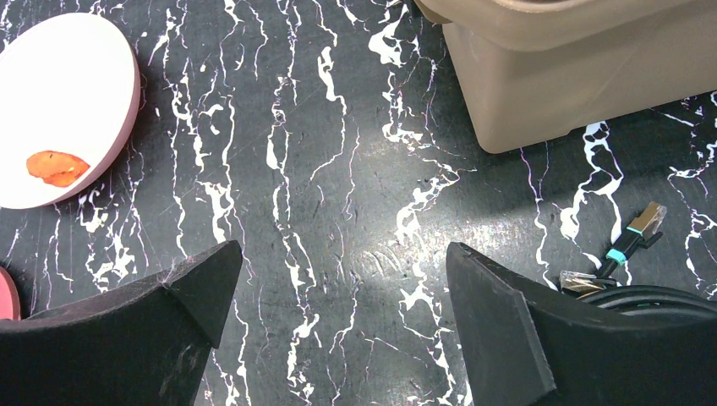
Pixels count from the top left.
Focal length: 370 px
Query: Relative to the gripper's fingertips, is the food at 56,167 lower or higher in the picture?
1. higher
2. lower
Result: 1. higher
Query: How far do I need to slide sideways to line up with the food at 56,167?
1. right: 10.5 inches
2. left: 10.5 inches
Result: 2. left: 10.5 inches
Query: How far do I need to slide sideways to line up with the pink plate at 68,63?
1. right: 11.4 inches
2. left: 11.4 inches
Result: 2. left: 11.4 inches
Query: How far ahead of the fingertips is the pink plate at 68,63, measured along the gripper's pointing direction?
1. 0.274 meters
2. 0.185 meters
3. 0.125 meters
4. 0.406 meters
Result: 1. 0.274 meters
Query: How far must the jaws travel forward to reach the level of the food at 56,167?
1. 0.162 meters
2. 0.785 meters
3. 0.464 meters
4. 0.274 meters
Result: 1. 0.162 meters
